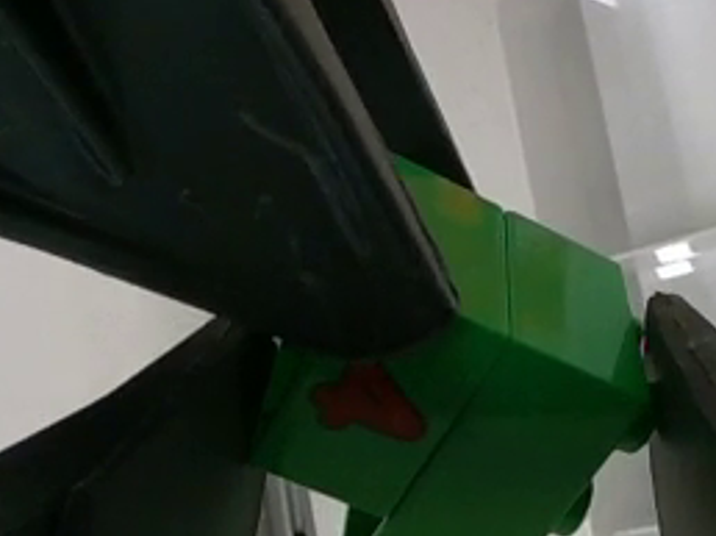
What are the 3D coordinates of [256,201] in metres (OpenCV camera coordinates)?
(-0.010, -0.007, 0.110)

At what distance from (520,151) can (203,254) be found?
29.1cm

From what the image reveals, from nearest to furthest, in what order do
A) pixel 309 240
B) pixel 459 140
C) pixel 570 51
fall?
pixel 309 240, pixel 570 51, pixel 459 140

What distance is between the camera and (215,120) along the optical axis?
10.7 centimetres

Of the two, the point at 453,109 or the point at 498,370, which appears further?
the point at 453,109

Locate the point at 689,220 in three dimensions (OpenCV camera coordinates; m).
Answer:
(0.107, -0.015, 0.346)

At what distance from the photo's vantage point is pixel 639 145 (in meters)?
0.358

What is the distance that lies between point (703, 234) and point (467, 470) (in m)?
0.233

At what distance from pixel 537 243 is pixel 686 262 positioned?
220 millimetres

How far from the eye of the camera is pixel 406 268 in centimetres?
11.1

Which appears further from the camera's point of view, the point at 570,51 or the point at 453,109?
the point at 453,109

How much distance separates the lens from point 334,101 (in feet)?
0.345

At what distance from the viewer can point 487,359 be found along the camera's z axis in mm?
123

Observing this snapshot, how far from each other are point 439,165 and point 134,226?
54 mm

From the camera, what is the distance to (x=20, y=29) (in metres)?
0.104

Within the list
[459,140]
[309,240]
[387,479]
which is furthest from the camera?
[459,140]

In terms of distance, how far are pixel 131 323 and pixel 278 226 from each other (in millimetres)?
418

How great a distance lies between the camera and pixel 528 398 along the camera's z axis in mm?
125

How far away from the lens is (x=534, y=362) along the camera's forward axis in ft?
0.403

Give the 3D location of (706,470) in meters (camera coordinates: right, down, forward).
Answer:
(0.033, 0.019, 0.102)

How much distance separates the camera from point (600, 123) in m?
0.367

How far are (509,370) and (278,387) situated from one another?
2.7 centimetres
